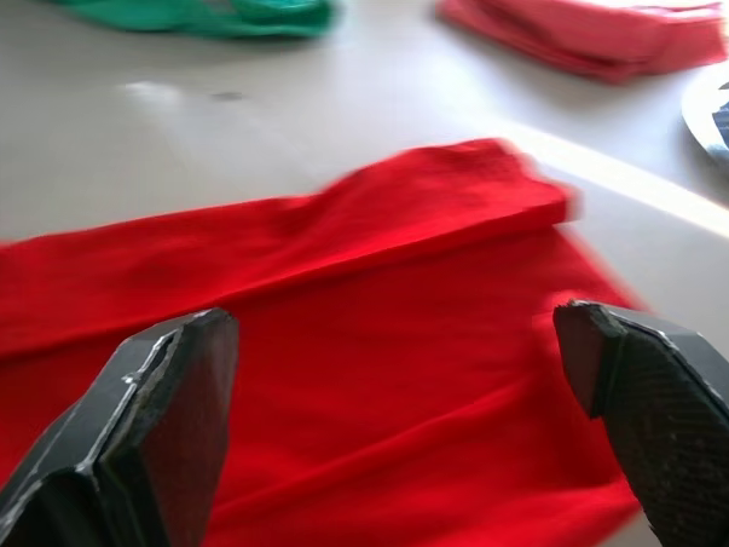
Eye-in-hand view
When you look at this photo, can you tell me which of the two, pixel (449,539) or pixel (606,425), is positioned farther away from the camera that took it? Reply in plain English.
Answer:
Pixel (449,539) lies farther out.
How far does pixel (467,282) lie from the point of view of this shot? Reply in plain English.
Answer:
The depth is 0.195 m.
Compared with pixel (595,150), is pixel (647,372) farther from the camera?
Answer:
No.
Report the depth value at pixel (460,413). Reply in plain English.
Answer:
Close to 0.157 m.
